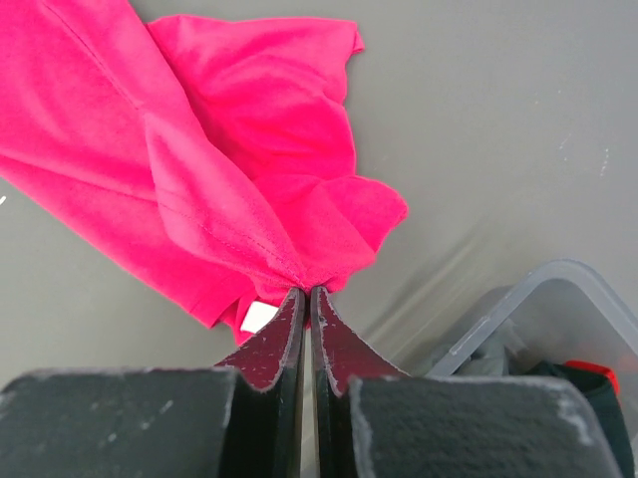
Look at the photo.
The camera is separated from point column 534, row 337 by 36 centimeters.
Of point column 253, row 225 and point column 450, row 26, the camera is closer to point column 253, row 225.
Point column 534, row 337 lies at a distance from point column 253, row 225 of about 30 centimeters.
Point column 527, row 361 has a depth from the camera of 36 centimeters.
As the crow flies, point column 393, row 119 to point column 593, row 345 is 26 centimeters.
